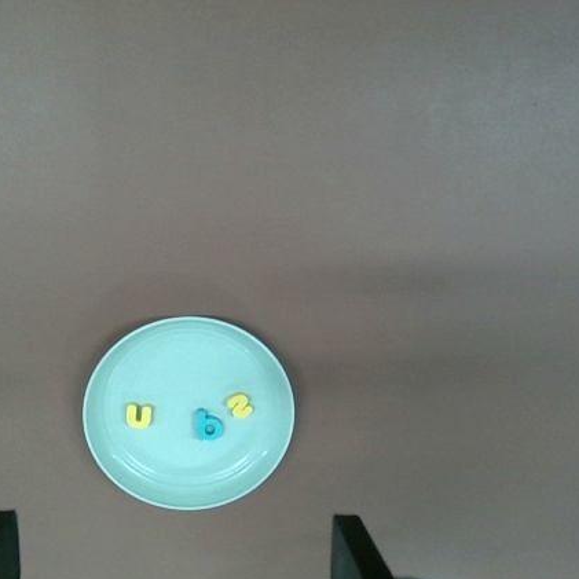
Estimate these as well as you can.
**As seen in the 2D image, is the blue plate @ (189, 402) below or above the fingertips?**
Above.

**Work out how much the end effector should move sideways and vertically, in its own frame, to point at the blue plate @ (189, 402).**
Left 1.1cm, then down 4.9cm.

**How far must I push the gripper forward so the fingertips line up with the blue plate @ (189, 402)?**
34.9cm.

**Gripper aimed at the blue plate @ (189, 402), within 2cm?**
Nope.

